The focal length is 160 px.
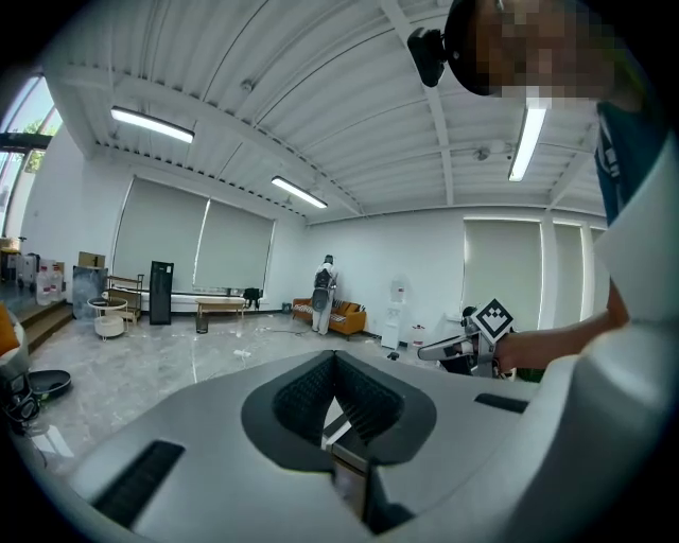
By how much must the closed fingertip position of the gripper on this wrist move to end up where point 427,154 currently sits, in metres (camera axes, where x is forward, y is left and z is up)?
(1.674, -1.233, 1.708)

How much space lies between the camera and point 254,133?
156.9cm

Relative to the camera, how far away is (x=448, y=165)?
166.0cm

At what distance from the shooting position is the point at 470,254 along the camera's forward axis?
100.91 inches

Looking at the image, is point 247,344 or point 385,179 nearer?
point 247,344

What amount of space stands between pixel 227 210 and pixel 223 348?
316.2 centimetres

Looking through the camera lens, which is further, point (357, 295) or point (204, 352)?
point (357, 295)

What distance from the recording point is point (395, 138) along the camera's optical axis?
1.638 meters

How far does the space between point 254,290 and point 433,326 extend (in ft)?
14.029

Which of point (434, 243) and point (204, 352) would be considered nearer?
point (204, 352)

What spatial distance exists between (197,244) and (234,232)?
94.3 centimetres

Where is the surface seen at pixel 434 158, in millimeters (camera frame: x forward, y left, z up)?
(1816, -1376, 1631)

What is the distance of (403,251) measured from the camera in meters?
3.302

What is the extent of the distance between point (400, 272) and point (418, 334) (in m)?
1.332

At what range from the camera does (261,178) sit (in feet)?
9.431

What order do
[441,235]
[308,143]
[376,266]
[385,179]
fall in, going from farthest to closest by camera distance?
1. [376,266]
2. [441,235]
3. [385,179]
4. [308,143]

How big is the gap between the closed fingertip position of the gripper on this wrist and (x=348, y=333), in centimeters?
330.0

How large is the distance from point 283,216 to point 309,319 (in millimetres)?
3040

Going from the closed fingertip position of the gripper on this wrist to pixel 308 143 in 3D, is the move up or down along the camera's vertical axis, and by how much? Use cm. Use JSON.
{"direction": "up", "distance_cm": 187.3}

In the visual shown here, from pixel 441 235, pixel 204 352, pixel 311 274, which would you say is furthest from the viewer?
pixel 311 274

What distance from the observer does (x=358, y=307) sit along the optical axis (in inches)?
146.23

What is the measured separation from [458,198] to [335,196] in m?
2.418

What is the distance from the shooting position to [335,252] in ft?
14.257

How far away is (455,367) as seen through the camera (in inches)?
9.80

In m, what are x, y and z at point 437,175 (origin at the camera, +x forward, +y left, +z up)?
(2.168, -1.635, 1.595)

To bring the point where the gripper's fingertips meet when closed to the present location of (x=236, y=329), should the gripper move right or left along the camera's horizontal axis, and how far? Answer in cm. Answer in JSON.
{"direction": "left", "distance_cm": 201.0}

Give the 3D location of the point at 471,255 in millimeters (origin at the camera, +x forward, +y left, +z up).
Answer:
(2552, -2552, 318)
